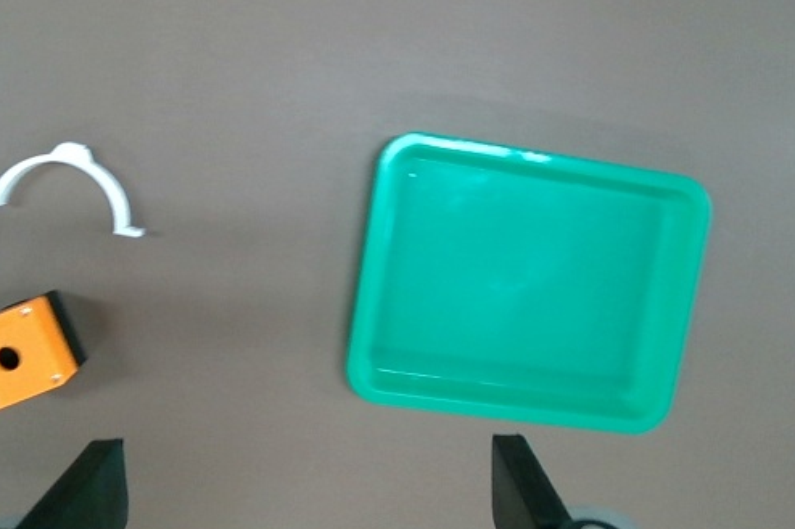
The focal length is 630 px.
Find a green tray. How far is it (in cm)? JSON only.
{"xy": [531, 285], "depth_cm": 62.9}
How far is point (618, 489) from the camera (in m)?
0.66
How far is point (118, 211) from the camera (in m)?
0.57
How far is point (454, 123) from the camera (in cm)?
60.6
